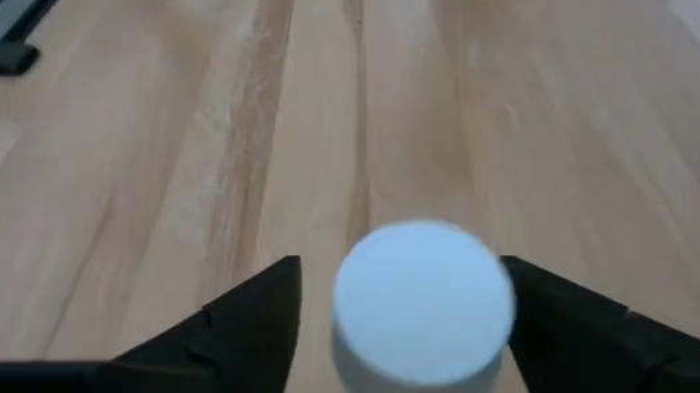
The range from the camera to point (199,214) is seven inches.
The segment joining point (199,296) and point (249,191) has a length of two inches.
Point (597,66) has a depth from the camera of nine inches.
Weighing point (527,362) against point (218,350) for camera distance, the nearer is point (218,350).
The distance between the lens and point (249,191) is eight inches.
